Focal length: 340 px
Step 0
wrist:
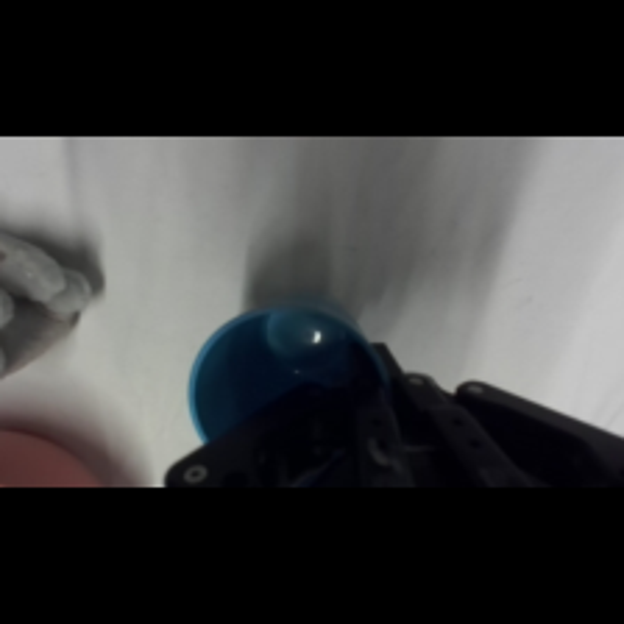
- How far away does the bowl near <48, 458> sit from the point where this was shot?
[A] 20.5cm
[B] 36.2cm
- [A] 20.5cm
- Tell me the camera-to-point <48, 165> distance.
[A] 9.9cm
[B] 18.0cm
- [B] 18.0cm
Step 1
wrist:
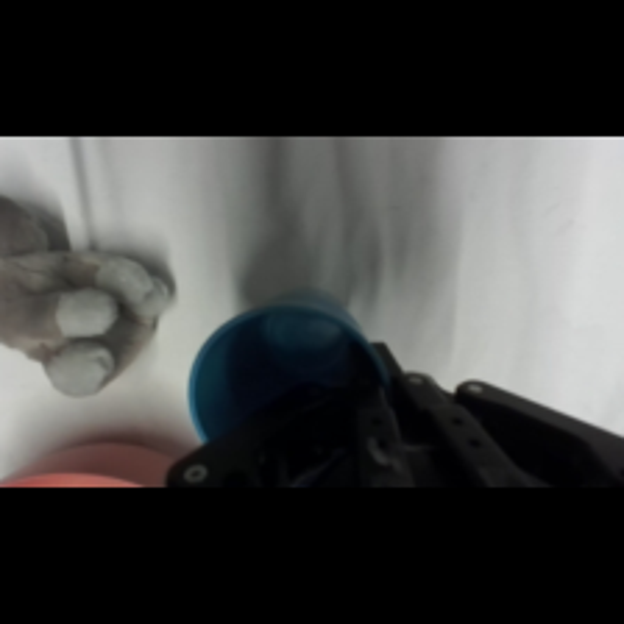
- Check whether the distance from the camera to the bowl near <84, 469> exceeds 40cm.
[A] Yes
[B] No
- [B] No
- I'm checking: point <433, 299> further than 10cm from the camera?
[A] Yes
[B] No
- [A] Yes
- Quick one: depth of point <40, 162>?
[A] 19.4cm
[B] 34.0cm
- [A] 19.4cm
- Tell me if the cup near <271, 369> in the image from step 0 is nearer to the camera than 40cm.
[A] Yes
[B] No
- [A] Yes
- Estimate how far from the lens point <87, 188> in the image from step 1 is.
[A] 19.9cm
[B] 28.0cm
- [A] 19.9cm
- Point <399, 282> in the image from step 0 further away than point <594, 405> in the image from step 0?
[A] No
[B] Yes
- [A] No
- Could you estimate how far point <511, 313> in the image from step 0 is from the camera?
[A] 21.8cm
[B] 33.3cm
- [A] 21.8cm
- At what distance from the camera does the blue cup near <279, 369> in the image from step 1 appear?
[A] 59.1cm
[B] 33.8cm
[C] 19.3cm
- [C] 19.3cm
